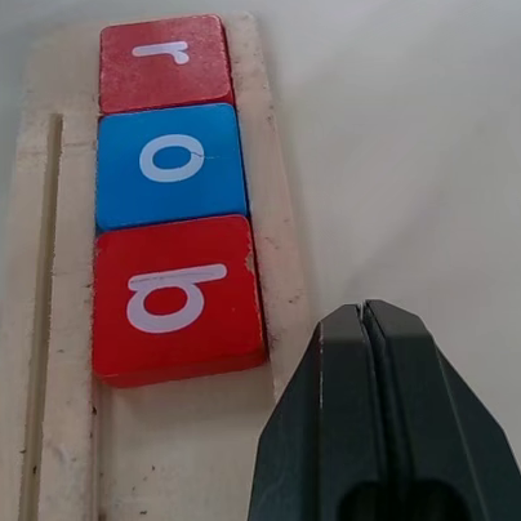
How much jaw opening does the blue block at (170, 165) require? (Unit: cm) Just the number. 3.2
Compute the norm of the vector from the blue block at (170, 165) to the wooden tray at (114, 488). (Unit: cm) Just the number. 6.7
